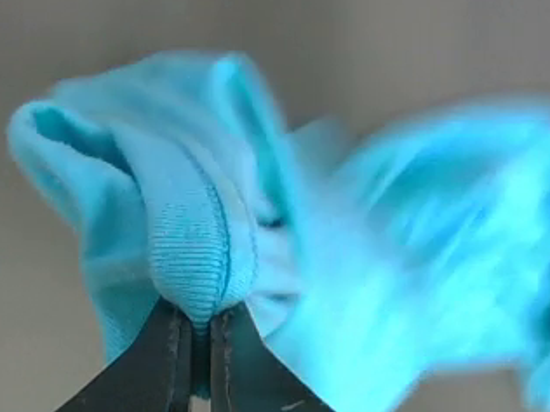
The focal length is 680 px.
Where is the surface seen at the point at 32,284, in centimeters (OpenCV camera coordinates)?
(-11.4, 3.7, 30.8)

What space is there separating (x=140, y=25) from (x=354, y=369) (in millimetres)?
213

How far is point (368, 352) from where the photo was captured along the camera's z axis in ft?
1.25

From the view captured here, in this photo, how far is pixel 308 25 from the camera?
373 millimetres

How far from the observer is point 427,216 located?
1.341 feet

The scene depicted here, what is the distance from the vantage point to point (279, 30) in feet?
1.19

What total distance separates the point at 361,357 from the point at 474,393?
0.385 feet

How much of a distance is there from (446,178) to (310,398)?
344 mm

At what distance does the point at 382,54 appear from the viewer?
398mm

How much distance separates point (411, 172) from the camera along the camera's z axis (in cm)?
40.8

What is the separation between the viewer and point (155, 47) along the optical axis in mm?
331

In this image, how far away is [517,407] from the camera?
1.553ft

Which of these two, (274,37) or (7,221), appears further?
(274,37)

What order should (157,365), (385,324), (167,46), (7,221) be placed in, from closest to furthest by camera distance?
(157,365)
(7,221)
(167,46)
(385,324)

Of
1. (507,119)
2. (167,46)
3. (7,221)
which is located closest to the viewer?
(7,221)

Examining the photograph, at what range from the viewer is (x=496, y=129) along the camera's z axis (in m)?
0.44

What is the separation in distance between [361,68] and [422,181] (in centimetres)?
7.6

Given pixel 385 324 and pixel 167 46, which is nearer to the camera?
pixel 167 46

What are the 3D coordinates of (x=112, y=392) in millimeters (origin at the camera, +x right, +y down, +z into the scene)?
(-21, 24, 87)

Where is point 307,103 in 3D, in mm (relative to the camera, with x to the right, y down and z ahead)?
(17, -56, 376)

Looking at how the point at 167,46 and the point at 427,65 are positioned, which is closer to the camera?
the point at 167,46

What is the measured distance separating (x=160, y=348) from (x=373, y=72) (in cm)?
31.5

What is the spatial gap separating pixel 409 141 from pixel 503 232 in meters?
0.09
